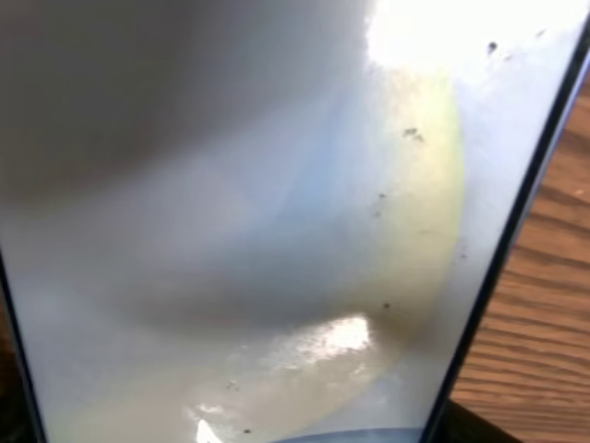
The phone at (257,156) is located 57mm from the end effector's fingertips.
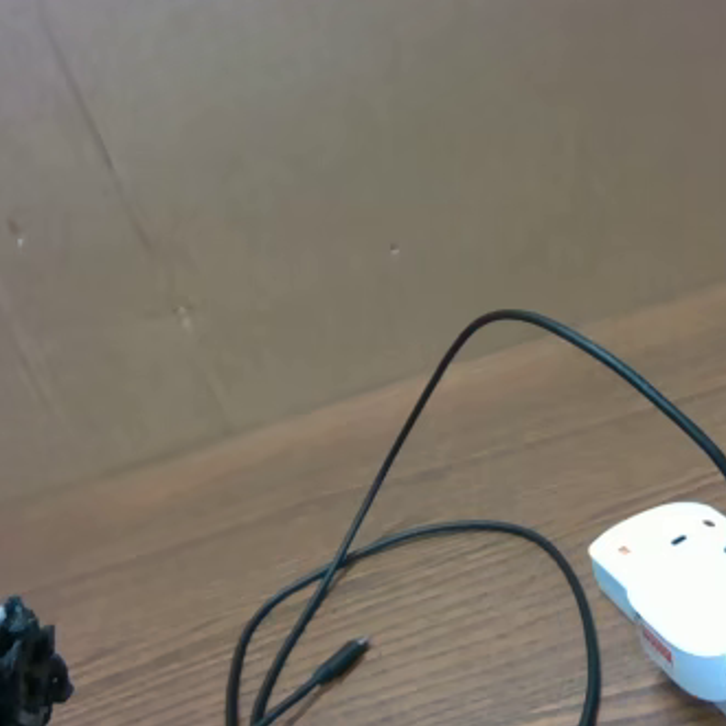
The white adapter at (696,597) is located 203mm from the end effector's fingertips.
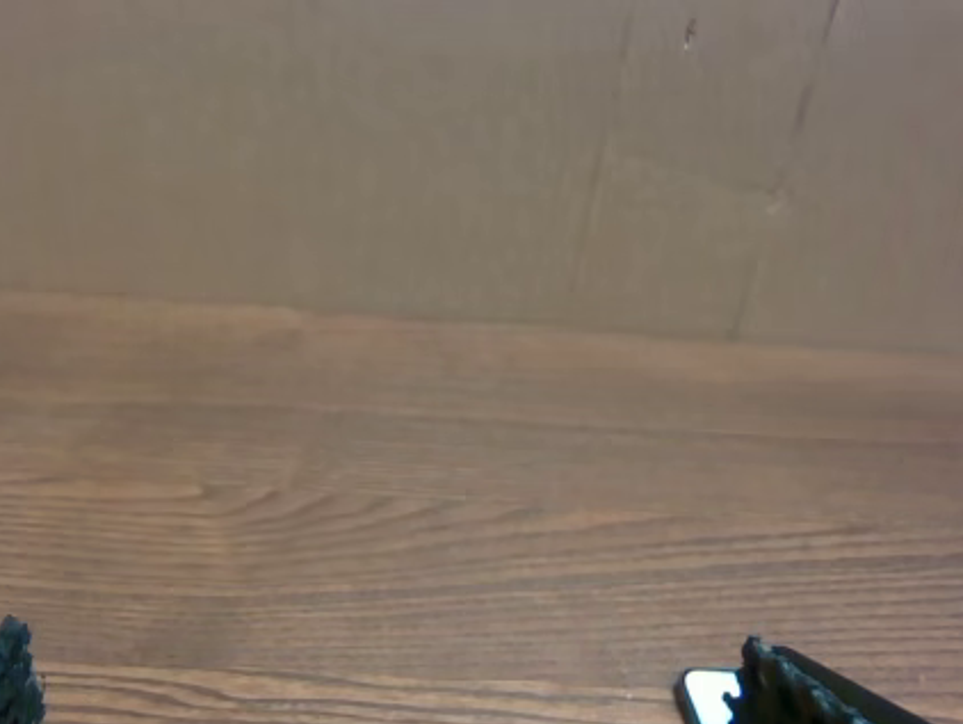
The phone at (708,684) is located 257mm from the end effector's fingertips.
